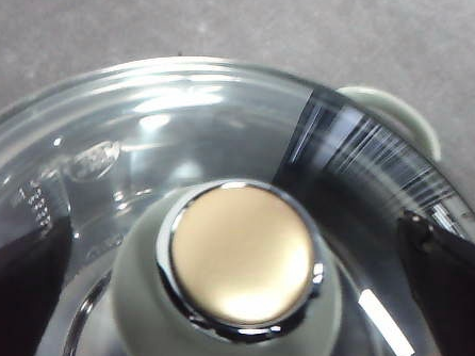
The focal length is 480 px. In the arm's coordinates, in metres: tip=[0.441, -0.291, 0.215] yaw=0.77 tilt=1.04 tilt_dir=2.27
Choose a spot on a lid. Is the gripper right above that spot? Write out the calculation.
Lid: at (54, 179)
Where the gripper would land: (234, 239)
Error right in the image: about -0.073 m
Error up in the image: about 0.055 m
Image right, in the arm's axes = (cos(yaw), sin(yaw)) = (cos(0.77), sin(0.77)) = (0.718, 0.696)
Image up, in the arm's axes = (-sin(yaw), cos(yaw)) = (-0.696, 0.718)
Move = error right * image right + error up * image up = -0.073 * (0.718, 0.696) + 0.055 * (-0.696, 0.718) = (-0.091, -0.011) m
Goal = tip + move = (0.441, -0.291) + (-0.091, -0.011) = (0.350, -0.302) m
Length of the move = sqrt((-0.091)^2 + (-0.011)^2) = 0.092 m
Lined up (within 0.02 m)? 0.092 >= 0.02, so no
